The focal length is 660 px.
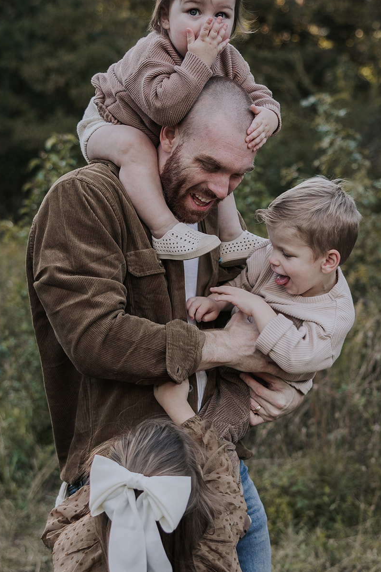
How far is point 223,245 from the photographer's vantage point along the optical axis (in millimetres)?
2101

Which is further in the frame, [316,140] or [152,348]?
[316,140]

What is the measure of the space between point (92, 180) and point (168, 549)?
0.90m

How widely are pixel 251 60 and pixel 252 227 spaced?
39.2 ft

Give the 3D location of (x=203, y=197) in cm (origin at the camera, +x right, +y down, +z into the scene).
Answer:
(3, -24, 181)

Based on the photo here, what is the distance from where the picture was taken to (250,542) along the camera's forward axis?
6.36 feet

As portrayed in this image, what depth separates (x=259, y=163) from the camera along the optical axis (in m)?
10.5

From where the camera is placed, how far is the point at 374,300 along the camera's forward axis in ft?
14.6

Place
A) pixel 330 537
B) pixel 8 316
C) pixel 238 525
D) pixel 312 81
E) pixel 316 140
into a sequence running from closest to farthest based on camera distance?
pixel 238 525, pixel 330 537, pixel 8 316, pixel 316 140, pixel 312 81

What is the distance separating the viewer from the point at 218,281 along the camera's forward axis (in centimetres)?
212

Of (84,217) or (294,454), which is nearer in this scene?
(84,217)

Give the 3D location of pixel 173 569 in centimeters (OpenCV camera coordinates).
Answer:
(-4, 61, 141)

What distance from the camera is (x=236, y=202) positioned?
13.0 feet

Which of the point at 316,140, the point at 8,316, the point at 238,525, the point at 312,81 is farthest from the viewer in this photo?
the point at 312,81

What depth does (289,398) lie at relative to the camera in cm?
193

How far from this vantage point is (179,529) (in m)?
1.40

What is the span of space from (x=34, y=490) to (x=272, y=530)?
145cm

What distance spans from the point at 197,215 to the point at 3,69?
12.7m

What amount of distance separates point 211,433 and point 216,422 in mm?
153

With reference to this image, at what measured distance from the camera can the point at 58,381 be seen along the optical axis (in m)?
1.88

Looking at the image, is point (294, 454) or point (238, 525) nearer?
point (238, 525)

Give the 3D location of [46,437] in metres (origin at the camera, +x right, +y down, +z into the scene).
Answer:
(-0.95, 1.00, 4.33)

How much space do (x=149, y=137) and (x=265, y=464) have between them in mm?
2551
